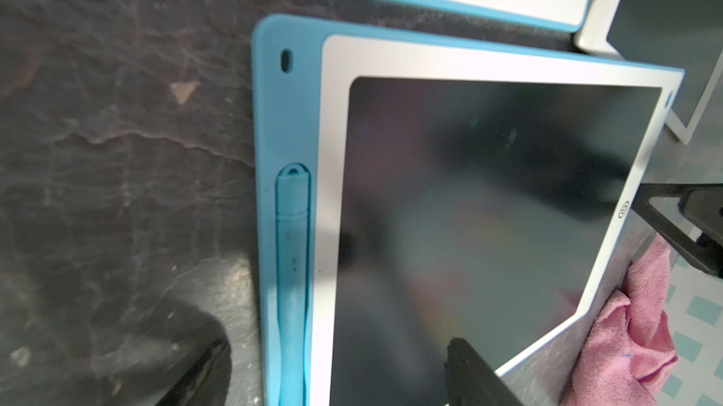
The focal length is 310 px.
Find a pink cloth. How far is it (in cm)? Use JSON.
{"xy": [626, 357], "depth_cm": 28.9}
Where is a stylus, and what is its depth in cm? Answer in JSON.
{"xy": [294, 178], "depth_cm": 8.5}
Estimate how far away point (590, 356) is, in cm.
29.8
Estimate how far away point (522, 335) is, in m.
0.20
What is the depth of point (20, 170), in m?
0.06
